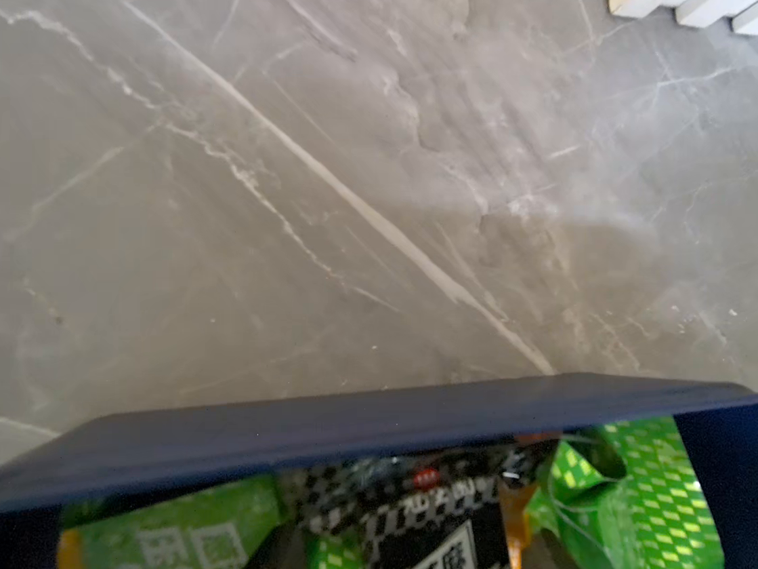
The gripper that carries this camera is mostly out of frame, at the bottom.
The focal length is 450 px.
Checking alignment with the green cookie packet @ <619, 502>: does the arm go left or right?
Right.

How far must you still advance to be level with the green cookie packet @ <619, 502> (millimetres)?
Approx. 16 mm.

